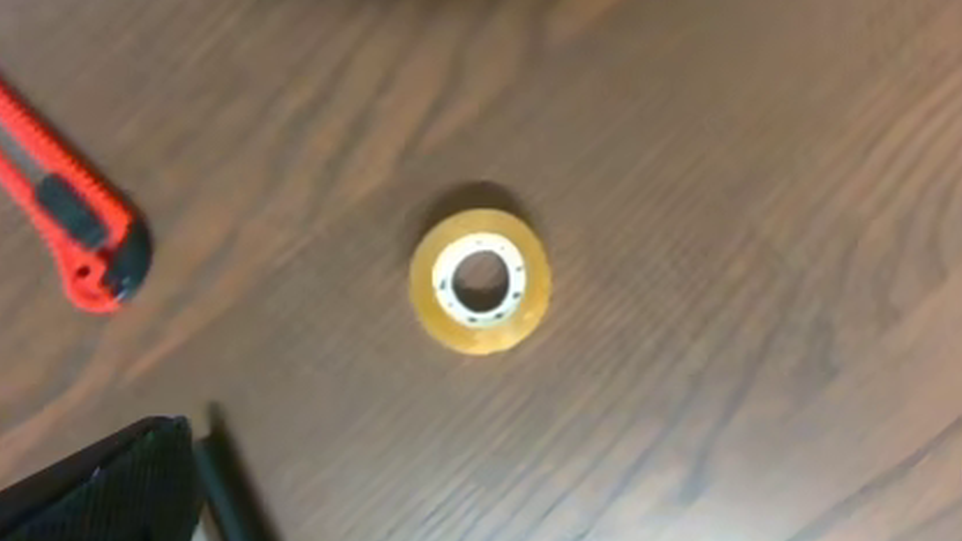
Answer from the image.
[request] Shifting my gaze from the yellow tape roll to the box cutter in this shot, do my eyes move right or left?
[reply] Left
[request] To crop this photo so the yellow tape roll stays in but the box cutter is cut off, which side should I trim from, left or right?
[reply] Left
